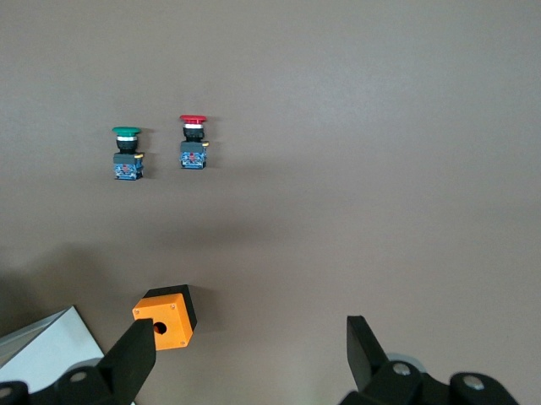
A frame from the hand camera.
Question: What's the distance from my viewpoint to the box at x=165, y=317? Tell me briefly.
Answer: Somewhere near 19.8 inches.

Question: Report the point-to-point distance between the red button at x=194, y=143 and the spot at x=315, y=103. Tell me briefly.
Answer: About 7.4 inches.

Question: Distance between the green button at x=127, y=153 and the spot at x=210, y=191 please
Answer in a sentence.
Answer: It comes to 5.4 inches.

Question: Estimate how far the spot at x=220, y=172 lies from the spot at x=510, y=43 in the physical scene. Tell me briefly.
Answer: Roughly 17.9 inches in a straight line.

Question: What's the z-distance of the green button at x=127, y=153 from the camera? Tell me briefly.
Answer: About 19.2 inches.

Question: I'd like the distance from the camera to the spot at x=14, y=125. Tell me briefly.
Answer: 20.0 inches.

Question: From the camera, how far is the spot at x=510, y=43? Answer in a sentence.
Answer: Its depth is about 17.9 inches.

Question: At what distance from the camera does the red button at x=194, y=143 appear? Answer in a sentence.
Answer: It's about 18.8 inches away.

